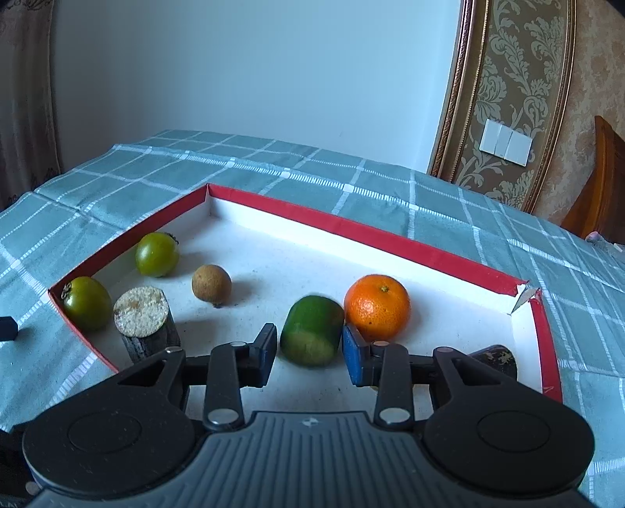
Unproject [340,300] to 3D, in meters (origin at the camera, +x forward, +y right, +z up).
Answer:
(0.207, 0.022, -0.028)

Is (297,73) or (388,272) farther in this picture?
(297,73)

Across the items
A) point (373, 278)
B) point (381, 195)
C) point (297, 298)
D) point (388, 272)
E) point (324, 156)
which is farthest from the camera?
point (324, 156)

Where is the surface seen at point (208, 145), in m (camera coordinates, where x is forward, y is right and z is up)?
(0.488, -0.187, 0.212)

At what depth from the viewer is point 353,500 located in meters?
0.04

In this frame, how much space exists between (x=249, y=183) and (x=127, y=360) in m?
0.27

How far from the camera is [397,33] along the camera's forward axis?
53.7cm

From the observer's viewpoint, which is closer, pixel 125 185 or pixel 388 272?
pixel 388 272

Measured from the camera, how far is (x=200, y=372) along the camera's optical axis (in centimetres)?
8.5

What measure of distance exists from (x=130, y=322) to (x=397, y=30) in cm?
78.6

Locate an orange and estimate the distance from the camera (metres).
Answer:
[377,307], 0.166 metres

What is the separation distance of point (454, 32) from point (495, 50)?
0.11 meters

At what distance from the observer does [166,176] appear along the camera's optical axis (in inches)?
14.18

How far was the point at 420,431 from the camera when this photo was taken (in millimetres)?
51

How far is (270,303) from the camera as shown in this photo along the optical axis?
197mm

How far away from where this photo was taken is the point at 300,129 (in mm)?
717

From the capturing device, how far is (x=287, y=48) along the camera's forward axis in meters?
0.59

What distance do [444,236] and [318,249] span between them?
6.44 inches

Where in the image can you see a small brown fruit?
(211, 283)
